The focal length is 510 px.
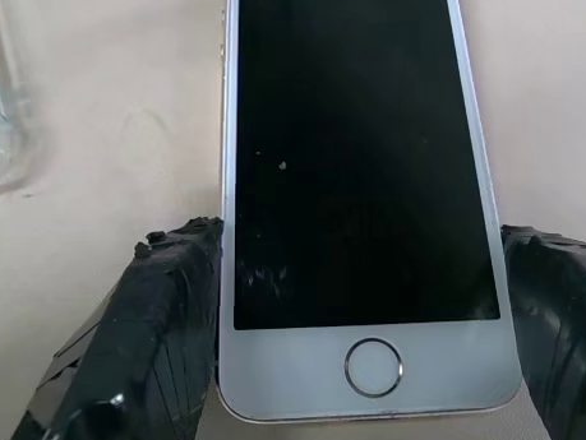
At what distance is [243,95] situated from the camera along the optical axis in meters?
0.11

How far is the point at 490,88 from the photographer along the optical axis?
0.12 meters

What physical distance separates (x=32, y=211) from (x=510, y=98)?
4.47 inches

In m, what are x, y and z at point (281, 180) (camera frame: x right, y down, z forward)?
(-0.002, -0.008, 0.105)

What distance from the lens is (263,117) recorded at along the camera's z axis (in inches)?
4.35

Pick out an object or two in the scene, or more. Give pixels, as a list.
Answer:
- white smartphone (354, 153)

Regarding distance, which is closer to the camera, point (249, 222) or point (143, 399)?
point (143, 399)

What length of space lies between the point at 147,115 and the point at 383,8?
63 millimetres

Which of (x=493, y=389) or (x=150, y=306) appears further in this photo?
(x=493, y=389)

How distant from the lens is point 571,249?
7.8cm

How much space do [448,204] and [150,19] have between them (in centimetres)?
8.7

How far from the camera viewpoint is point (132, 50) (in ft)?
0.41

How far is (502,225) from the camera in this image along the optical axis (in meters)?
0.11

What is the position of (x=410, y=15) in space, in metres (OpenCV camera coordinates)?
(0.029, -0.050, 0.121)

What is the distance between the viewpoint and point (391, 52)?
0.12 m

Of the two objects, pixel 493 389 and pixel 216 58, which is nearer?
pixel 493 389

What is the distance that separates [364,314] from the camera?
9.6 centimetres

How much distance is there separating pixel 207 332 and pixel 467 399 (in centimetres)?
4.8
